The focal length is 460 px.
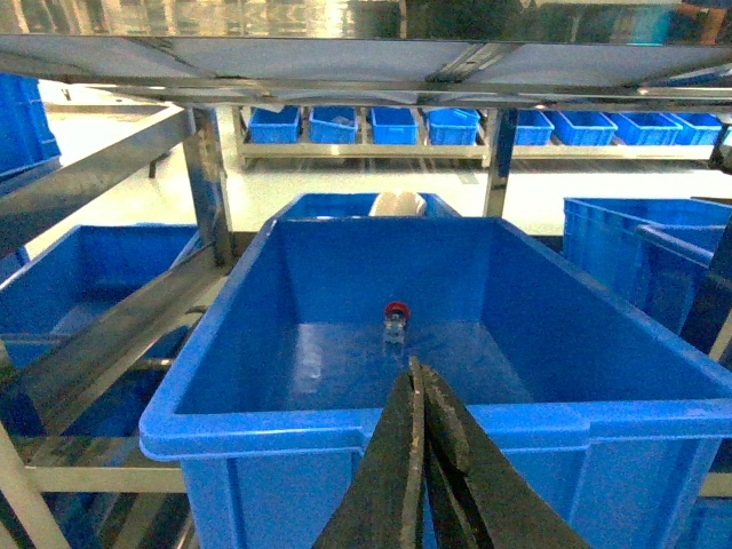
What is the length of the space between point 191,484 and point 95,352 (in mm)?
457

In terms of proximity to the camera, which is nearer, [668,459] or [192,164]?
[668,459]

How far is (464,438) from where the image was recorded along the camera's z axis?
76 millimetres

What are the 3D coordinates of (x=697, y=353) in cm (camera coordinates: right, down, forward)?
(22.0, 4.7, 31.7)

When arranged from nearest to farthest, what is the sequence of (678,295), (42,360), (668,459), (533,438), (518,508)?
(518,508) → (533,438) → (668,459) → (42,360) → (678,295)

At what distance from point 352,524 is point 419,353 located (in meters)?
0.608

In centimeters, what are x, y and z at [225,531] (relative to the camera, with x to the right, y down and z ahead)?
(-8.8, 14.4, 26.9)

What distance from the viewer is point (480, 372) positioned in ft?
2.032

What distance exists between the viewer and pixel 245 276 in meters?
0.457

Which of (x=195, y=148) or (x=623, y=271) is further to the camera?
(x=195, y=148)

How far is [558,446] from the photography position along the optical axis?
0.240 m

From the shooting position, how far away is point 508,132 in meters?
1.014

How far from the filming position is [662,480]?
284 mm

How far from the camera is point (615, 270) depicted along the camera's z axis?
0.889 m

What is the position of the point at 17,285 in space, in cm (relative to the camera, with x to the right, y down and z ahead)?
(-76.9, -0.1, 98.6)

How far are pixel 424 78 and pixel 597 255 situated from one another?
0.651m

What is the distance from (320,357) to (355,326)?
97 mm

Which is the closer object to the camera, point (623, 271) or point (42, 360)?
point (42, 360)

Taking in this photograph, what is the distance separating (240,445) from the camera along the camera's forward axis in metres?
0.232

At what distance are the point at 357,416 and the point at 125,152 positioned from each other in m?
0.685

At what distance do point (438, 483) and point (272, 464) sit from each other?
0.656 feet

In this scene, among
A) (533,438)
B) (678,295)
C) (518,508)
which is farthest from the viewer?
(678,295)

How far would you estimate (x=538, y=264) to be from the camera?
21.71 inches
